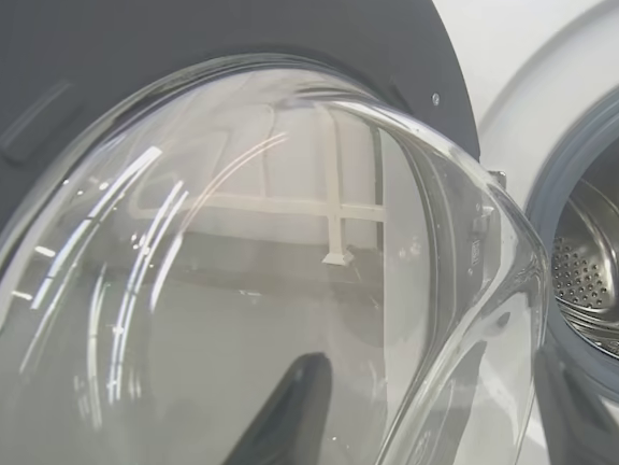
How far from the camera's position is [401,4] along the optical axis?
291 mm

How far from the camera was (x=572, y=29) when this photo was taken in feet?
1.30

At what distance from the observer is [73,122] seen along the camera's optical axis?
172 millimetres

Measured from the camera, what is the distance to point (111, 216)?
0.18m

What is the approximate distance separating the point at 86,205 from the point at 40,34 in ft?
0.15

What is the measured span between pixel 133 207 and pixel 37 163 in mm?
26

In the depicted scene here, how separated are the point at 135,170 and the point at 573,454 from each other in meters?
0.15

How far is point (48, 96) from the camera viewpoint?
0.549 ft

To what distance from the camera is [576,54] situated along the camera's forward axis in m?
0.41

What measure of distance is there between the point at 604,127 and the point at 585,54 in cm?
6.0

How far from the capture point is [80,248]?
173mm

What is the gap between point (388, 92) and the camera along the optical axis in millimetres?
289

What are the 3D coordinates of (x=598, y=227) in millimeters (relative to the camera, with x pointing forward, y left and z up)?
(697, -406, 13)

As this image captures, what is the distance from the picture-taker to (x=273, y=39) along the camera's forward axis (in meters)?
0.22

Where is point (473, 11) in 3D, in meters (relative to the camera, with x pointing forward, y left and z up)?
(0.414, -0.125, 0.171)

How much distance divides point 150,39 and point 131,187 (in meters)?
0.05

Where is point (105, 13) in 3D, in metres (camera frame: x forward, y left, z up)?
(0.177, 0.056, 0.061)
